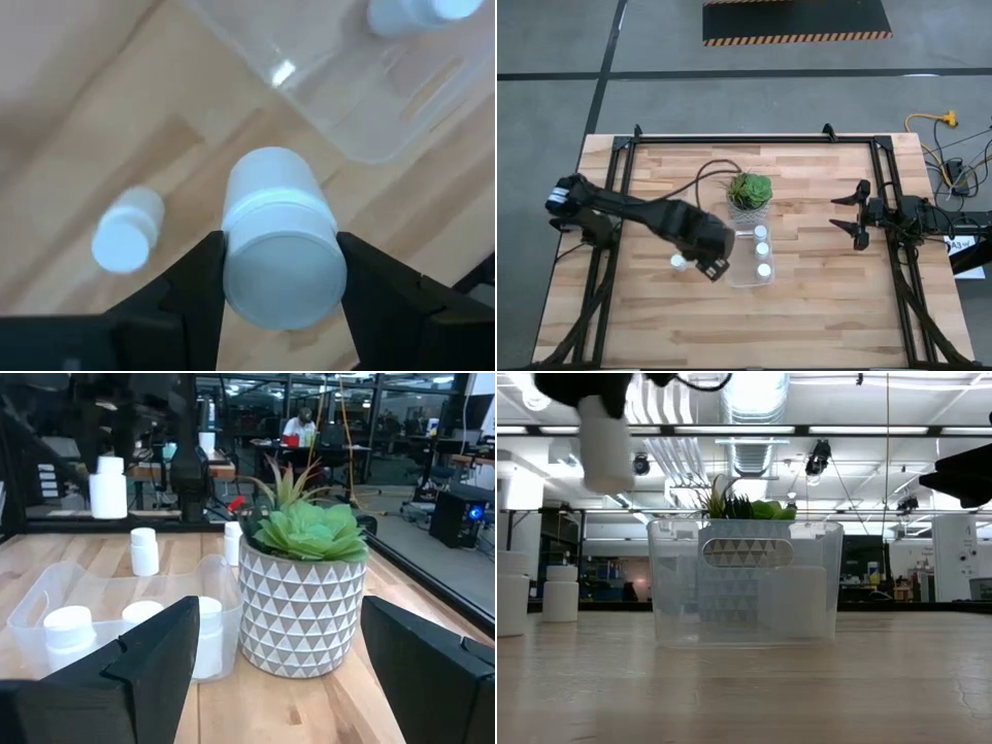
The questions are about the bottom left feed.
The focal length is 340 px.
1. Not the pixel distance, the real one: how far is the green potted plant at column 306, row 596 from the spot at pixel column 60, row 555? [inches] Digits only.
19.7
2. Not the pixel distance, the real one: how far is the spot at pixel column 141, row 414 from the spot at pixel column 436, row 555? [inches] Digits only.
131.3
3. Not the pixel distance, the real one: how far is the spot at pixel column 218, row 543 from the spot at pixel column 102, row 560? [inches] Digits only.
8.7
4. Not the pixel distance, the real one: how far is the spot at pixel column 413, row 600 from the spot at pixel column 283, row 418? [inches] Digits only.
155.3
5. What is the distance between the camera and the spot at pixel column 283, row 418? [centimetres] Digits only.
402.4
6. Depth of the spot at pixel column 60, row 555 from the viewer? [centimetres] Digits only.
61.1
